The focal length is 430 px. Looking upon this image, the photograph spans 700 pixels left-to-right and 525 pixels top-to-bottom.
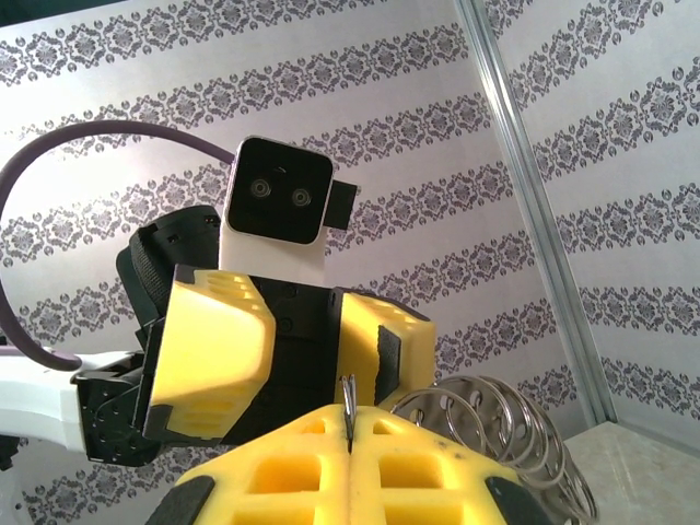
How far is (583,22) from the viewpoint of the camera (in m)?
0.60

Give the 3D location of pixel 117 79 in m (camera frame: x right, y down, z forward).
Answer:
(-0.379, -0.306, 0.694)

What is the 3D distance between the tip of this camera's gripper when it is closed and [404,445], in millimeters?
23

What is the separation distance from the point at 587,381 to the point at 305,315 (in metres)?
0.79

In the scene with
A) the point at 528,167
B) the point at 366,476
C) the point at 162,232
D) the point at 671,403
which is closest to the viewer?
the point at 366,476

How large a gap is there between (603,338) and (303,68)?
2.334 feet

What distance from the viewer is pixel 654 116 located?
0.54 metres

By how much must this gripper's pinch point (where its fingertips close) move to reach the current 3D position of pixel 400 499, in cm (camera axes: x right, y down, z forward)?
(0.6, -0.3, -3.5)

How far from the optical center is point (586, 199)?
694mm

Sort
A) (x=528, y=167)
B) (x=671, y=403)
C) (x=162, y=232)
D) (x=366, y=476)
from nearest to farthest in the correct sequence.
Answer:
(x=366, y=476) → (x=162, y=232) → (x=671, y=403) → (x=528, y=167)

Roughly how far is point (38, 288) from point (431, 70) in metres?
0.76

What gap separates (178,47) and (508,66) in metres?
0.57

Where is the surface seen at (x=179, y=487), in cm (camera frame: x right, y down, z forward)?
(-2.5, 3.2, 6.2)

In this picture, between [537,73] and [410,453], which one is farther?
[537,73]

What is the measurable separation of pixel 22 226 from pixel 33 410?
498 mm

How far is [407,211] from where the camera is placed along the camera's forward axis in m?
0.77

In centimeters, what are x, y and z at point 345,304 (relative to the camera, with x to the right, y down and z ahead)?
(-0.2, 1.5, 17.4)

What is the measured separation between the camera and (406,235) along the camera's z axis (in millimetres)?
769

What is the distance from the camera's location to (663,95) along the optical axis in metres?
0.52

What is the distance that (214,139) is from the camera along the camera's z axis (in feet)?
2.35

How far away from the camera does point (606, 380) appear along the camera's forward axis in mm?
782

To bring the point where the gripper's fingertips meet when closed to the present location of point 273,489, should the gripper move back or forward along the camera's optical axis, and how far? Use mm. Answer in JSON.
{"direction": "back", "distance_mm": 21}

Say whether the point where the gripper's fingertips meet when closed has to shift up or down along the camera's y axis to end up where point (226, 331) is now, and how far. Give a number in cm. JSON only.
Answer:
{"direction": "up", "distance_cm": 1.9}

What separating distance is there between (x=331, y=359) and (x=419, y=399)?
0.202 feet

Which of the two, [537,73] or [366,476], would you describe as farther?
[537,73]

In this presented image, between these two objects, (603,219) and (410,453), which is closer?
(410,453)

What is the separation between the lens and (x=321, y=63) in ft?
2.46
